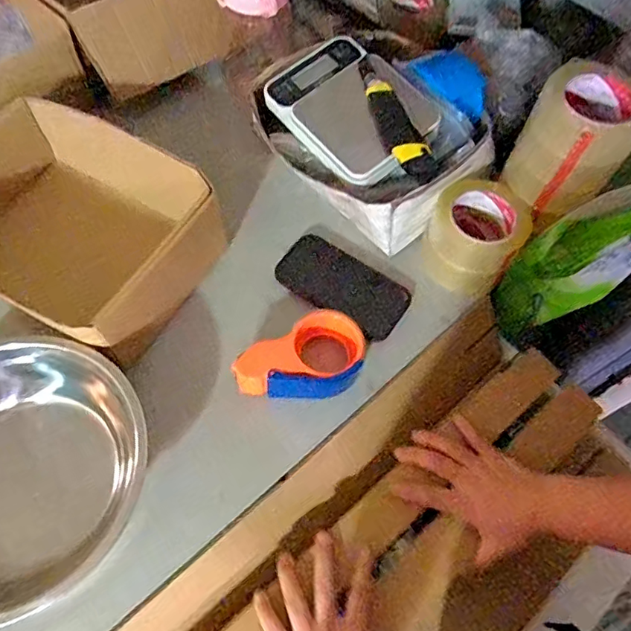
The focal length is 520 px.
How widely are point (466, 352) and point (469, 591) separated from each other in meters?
0.266

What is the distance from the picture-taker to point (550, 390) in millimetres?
649

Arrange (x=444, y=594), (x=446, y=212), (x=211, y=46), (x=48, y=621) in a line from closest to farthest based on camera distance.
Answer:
(x=48, y=621), (x=444, y=594), (x=446, y=212), (x=211, y=46)

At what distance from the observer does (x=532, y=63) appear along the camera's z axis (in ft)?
2.623

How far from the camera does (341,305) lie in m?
0.639

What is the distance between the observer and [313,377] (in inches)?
21.59

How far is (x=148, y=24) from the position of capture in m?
0.744

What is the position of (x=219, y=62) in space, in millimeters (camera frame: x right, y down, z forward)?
(-147, -388, 791)

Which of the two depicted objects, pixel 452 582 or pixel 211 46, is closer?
pixel 452 582

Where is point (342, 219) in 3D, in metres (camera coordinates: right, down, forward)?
(0.036, -0.127, 0.687)

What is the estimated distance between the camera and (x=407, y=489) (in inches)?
21.80

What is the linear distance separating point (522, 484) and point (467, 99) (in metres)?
0.476

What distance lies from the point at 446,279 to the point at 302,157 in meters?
0.240

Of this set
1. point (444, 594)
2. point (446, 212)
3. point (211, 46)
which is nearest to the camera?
point (444, 594)

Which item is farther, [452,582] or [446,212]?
[446,212]

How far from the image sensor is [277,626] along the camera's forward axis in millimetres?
483

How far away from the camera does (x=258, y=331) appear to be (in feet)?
2.044

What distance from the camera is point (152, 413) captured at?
1.857 feet

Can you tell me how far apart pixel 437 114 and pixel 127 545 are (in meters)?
0.601

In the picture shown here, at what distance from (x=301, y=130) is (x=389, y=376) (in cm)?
32.8

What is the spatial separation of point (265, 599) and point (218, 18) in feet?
2.539

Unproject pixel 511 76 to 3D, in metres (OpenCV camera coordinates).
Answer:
(0.307, -0.374, 0.809)
